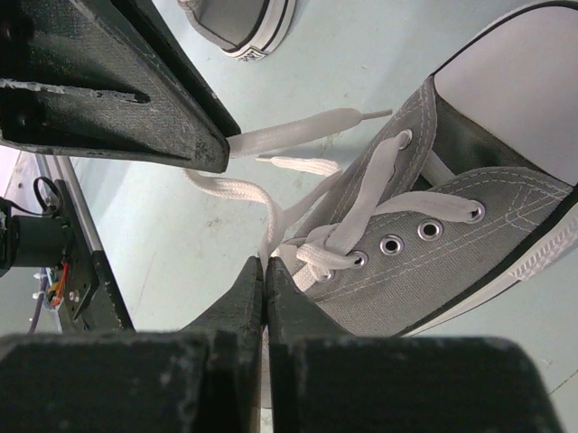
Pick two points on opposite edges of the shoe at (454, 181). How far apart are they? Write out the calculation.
Actual span ≈ 9.1 cm
Edge pixels: (412, 95), (507, 288)
Span in the image = √((507 − 412)² + (288 − 95)²) = 215 px
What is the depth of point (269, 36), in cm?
27.6
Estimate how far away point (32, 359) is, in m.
0.03
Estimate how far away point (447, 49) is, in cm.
20.4
